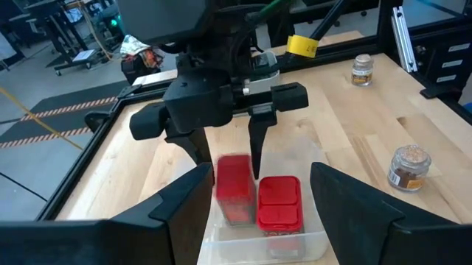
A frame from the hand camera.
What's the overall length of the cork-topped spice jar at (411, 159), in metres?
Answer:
0.064m, roughly.
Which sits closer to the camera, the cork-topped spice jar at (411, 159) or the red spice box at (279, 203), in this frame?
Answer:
That would be the red spice box.
